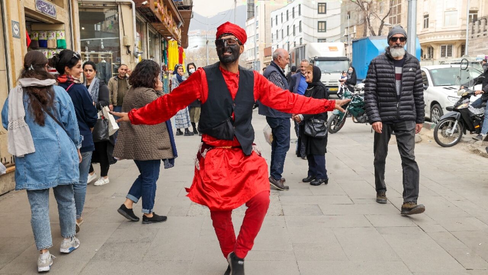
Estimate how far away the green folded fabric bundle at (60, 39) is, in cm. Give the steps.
Edges: (60, 30), (61, 49)
Actual size ~ 36.4 cm
Size in the image = sqrt((61 - 60)**2 + (49 - 30)**2) = 19 px
Focal length ~ 480 px
Depth = focal length * actual size / size in the image = 480 * 36.4 / 19 = 919.6 cm
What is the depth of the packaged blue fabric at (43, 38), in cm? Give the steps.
Edges: (43, 30), (43, 47)
Actual size ~ 33.4 cm
Size in the image = 47 - 30 = 17 px
Depth = focal length * actual size / size in the image = 480 * 33.4 / 17 = 943.1 cm
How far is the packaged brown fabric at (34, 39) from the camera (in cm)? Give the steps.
Edges: (34, 30), (34, 49)
Actual size ~ 36.1 cm
Size in the image = 49 - 30 = 19 px
Depth = focal length * actual size / size in the image = 480 * 36.1 / 19 = 912.0 cm
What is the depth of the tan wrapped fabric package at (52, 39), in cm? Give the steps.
Edges: (51, 30), (51, 48)
Actual size ~ 34.2 cm
Size in the image = 48 - 30 = 18 px
Depth = focal length * actual size / size in the image = 480 * 34.2 / 18 = 912.0 cm
